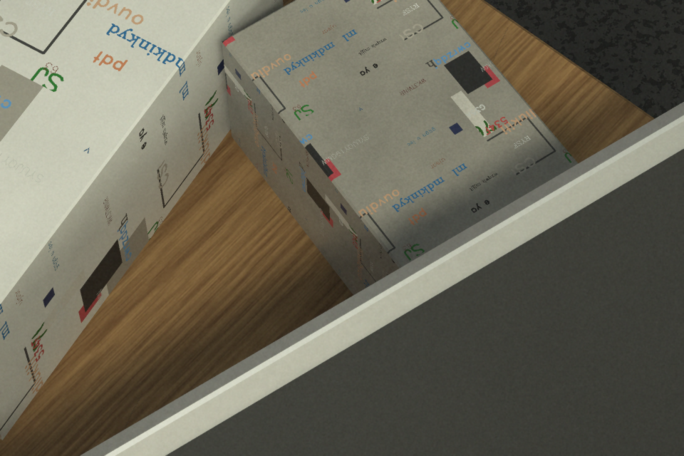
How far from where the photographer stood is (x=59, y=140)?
782 millimetres

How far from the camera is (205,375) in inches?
32.37

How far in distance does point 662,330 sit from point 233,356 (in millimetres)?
191

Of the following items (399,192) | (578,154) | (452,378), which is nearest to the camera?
(452,378)

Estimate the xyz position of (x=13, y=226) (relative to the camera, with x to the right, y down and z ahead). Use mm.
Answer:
(-106, 0, 766)

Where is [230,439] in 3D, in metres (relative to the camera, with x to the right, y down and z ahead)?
(-0.030, 0.056, 0.632)

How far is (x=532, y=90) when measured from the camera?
87.7 centimetres

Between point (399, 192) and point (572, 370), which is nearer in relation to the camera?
point (572, 370)

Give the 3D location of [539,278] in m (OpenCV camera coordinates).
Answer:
(0.055, 0.014, 0.660)

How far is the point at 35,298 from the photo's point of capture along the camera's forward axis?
77.7 cm

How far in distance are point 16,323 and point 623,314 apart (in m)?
0.209

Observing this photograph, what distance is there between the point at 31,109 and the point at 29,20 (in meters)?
0.036

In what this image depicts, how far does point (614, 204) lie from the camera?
2.176ft

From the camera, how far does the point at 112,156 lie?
780 millimetres

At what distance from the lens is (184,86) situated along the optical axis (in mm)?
808

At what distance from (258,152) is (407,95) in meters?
0.072

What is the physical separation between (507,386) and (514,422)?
0.039ft

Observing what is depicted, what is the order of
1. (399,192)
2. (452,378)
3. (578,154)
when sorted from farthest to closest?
1. (578,154)
2. (399,192)
3. (452,378)

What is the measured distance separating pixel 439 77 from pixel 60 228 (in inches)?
5.48

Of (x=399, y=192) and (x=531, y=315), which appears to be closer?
(x=531, y=315)

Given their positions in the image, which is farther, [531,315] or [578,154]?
[578,154]

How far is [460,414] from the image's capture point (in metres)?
0.664

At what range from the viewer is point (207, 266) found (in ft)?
2.765
